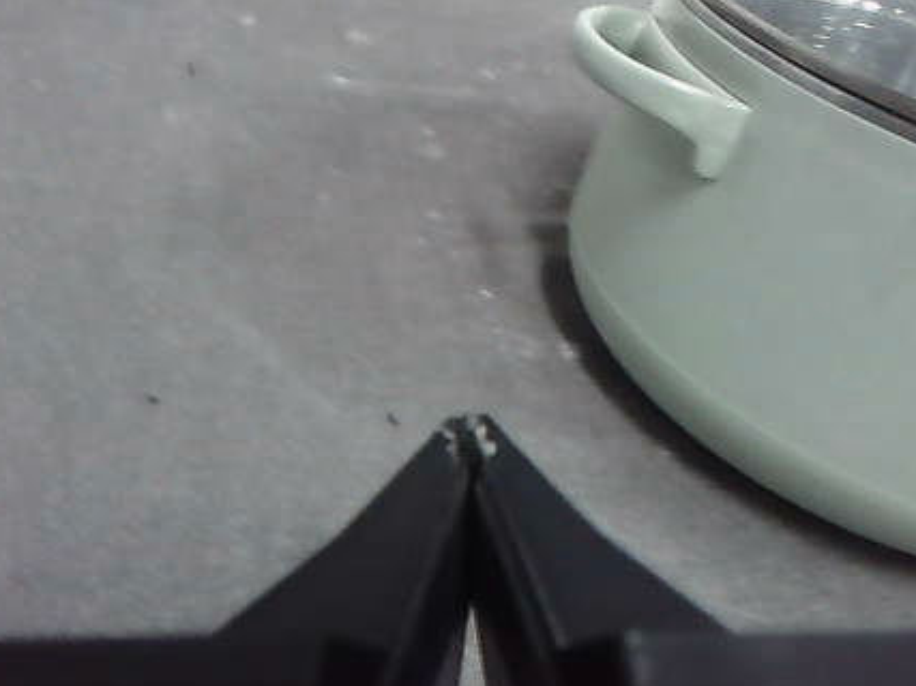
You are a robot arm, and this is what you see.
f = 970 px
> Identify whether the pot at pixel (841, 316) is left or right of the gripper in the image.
right
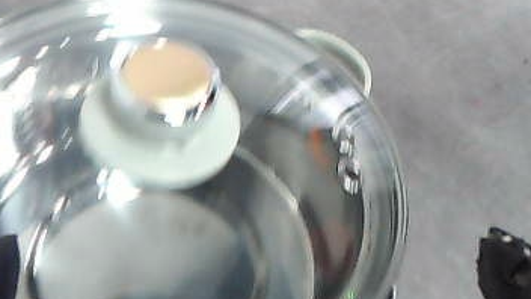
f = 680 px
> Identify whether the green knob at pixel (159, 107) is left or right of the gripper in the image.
left
